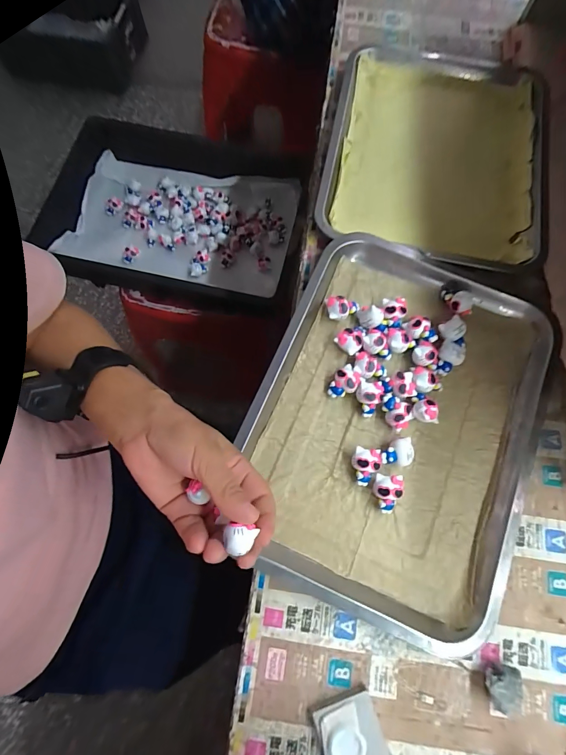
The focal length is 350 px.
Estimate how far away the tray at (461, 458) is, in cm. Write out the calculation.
Edge pixels: (477, 282), (336, 605)
True size ≈ 34.5 cm
Size in pixels = √((477 - 336)² + (605 - 282)²) = 352 px
Depth = focal length · true size / size in pixels = 350 · 34.5 / 352 = 34.3 cm
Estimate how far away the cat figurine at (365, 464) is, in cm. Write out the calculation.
Edge pixels: (361, 446), (361, 486)
True size ≈ 3.7 cm
Size in pixels = 486 - 446 = 40 px
Depth = focal length · true size / size in pixels = 350 · 3.7 / 40 = 32.4 cm
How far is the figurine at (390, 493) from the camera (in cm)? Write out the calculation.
Edge pixels: (388, 475), (388, 513)
True size ≈ 3.5 cm
Size in pixels = 513 - 475 = 38 px
Depth = focal length · true size / size in pixels = 350 · 3.5 / 38 = 32.2 cm
